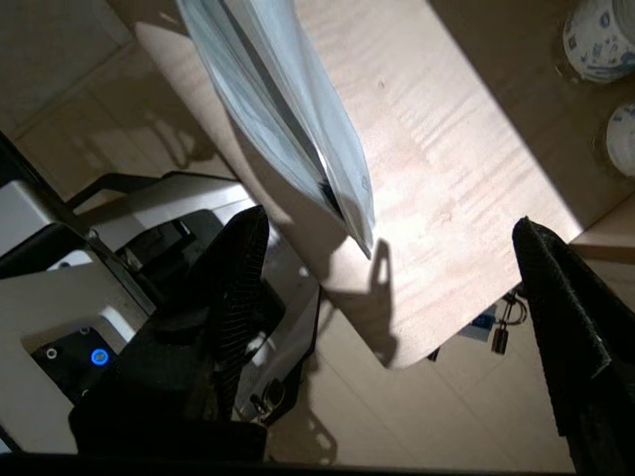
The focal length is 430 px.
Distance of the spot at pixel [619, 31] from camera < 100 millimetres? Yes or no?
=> No
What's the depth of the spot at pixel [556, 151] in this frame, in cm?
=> 34.8 centimetres
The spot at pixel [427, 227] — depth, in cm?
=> 34.9 centimetres
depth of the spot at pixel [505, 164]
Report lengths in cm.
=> 34.9 centimetres
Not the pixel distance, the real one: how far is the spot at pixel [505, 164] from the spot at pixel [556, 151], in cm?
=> 4.8 centimetres
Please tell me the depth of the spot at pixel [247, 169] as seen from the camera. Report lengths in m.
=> 0.349 metres
